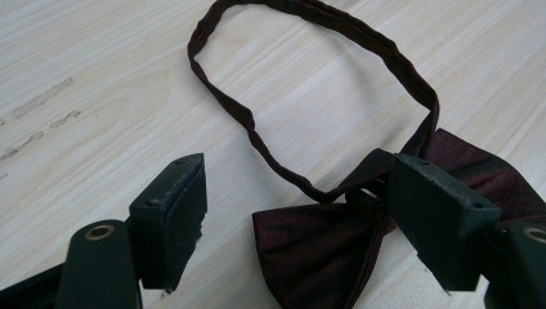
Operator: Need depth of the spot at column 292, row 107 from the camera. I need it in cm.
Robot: I'd estimate 16.2 cm.
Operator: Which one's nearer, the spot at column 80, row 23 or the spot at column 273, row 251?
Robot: The spot at column 273, row 251 is closer to the camera.
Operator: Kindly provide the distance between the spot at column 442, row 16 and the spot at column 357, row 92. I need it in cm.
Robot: About 8.9 cm.
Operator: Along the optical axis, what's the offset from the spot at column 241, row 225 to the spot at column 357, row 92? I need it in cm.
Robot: Close to 2.9 cm.
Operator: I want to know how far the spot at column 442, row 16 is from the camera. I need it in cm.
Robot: About 18.8 cm from the camera.
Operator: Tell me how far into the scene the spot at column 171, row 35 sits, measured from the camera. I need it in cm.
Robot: About 18.8 cm from the camera.
